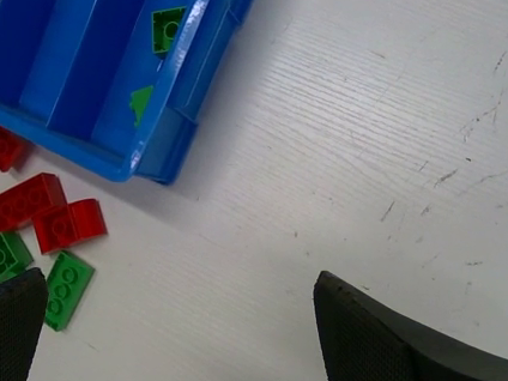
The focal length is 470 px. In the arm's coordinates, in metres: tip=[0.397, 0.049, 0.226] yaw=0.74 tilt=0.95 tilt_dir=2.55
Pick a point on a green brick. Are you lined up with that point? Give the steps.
Green brick: pixel (70, 278)
Where the gripper would land if lowered vertically: (282, 257)
Error right in the image ≈ -0.182 m
Error up in the image ≈ -0.021 m
Image right, in the arm's axes = (cos(yaw), sin(yaw)) = (cos(0.74), sin(0.74)) = (0.738, 0.674)
Image up, in the arm's axes = (-sin(yaw), cos(yaw)) = (-0.674, 0.738)
Move = error right * image right + error up * image up = -0.182 * (0.738, 0.674) + (-0.021) * (-0.674, 0.738) = (-0.120, -0.138) m
Goal = tip + move = (0.397, 0.049) + (-0.120, -0.138) = (0.277, -0.089) m
Length of the move = sqrt((-0.120)^2 + (-0.138)^2) = 0.183 m
Lined up (within 0.02 m)? 0.183 >= 0.02, so no
